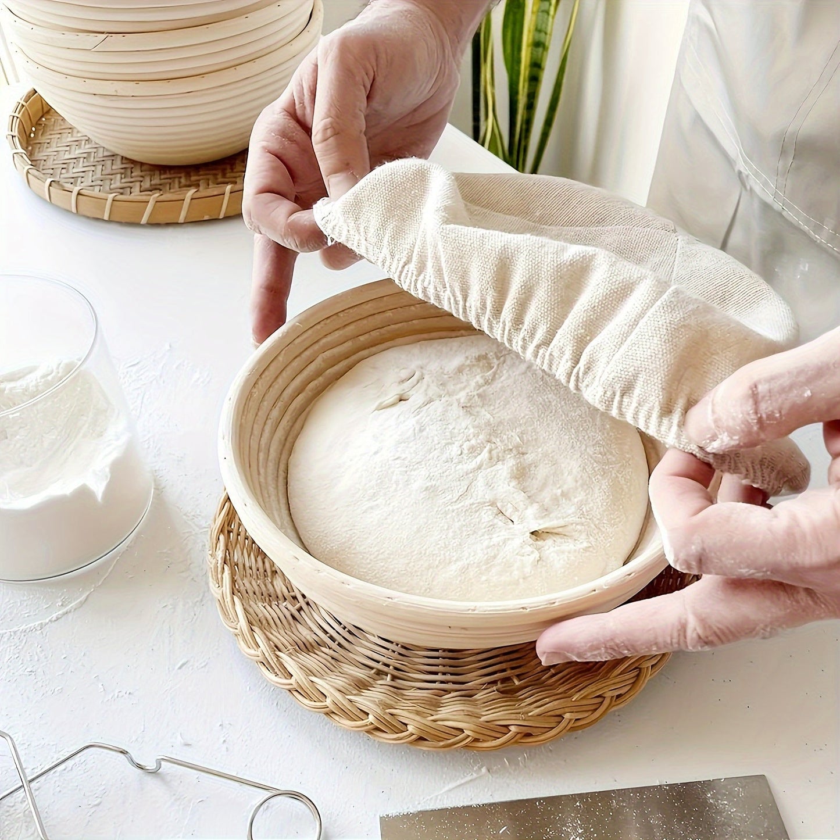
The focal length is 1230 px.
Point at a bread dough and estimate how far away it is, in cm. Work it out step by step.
Pixel: (464, 476)
Edges: (290, 456), (646, 499)
Span in pixels = √((646 − 290)² + (499 − 456)²) = 359 px
Actual span ≈ 17.0 cm
Depth = focal length × actual span / span in pixels = 1230 × 17.0 / 359 = 58.2 cm
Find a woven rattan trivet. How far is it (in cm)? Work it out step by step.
Pixel: (408, 673)
Edges: (220, 612), (630, 700)
Span in pixels = √((630 − 220)² + (700 − 612)²) = 419 px
Actual span ≈ 18.8 cm
Depth = focal length × actual span / span in pixels = 1230 × 18.8 / 419 = 55.2 cm
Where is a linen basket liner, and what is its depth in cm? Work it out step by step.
Pixel: (579, 293)
Edges: (358, 186), (808, 468)
Span in pixels = √((808 − 358)² + (468 − 186)²) = 531 px
Actual span ≈ 22.5 cm
Depth = focal length × actual span / span in pixels = 1230 × 22.5 / 531 = 52.1 cm
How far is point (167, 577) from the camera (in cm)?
61.7
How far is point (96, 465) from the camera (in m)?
0.601
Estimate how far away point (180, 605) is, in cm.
60.5
